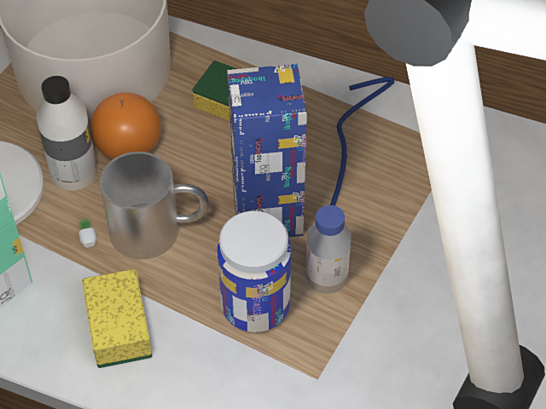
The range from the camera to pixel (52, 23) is 1.56 meters.
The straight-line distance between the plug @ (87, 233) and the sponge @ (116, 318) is 0.14 meters.
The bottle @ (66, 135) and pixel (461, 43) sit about 0.67 meters from each other.
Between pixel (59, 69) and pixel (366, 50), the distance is 1.28 meters.
